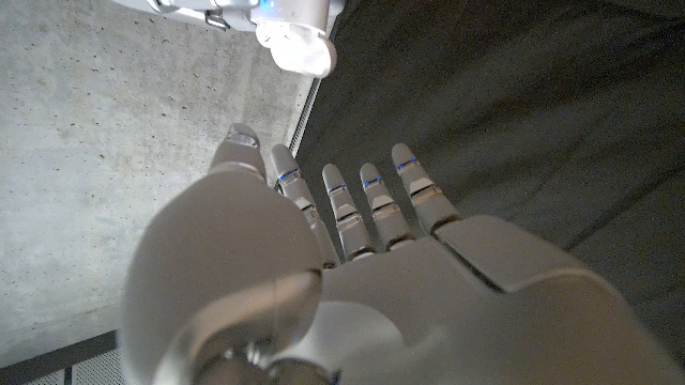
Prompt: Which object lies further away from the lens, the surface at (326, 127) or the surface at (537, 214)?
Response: surface at (326, 127)

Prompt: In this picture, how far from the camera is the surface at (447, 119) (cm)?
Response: 51.2

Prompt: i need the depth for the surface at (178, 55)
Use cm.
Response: 62.0

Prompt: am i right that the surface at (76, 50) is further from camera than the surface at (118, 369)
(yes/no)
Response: no

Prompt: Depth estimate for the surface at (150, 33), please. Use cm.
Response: 56.7

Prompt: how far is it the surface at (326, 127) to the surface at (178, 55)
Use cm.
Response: 44.1

